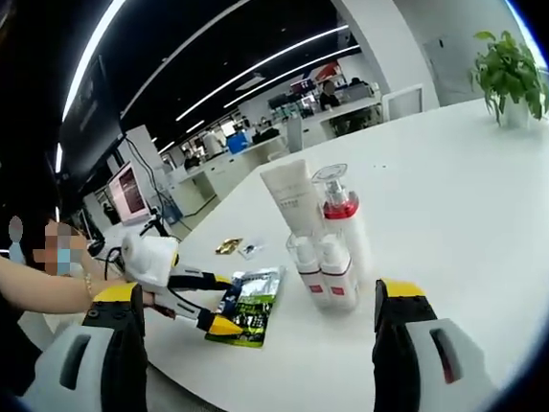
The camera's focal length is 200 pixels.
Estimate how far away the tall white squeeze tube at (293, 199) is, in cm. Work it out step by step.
True size ≈ 4.9 cm
Edge pixels: (277, 205), (316, 193)
Apparent size = √((316 − 277)² + (205 − 193)²) = 41 px
Distance = focal length × true size / apparent size = 200 × 4.9 / 41 = 23.9 cm
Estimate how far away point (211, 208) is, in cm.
374.5
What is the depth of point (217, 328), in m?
0.235
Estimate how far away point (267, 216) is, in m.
0.591
